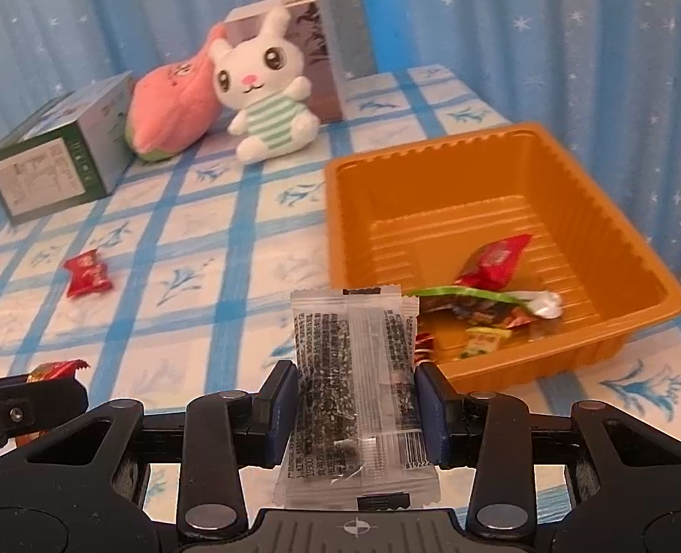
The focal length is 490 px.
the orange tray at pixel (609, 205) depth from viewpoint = 13 inches
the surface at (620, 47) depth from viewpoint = 29 inches
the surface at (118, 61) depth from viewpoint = 37 inches
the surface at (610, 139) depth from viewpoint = 33 inches
